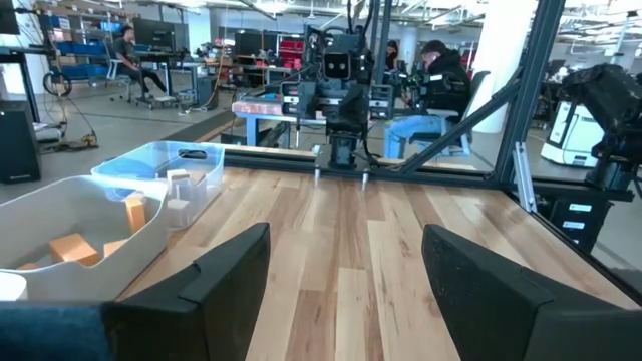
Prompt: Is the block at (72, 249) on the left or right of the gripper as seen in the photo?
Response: The block at (72, 249)? left.

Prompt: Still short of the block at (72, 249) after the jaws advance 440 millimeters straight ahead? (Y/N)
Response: N

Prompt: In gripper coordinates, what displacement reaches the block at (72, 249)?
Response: It's 289 millimeters left, 135 millimeters down and 213 millimeters forward.

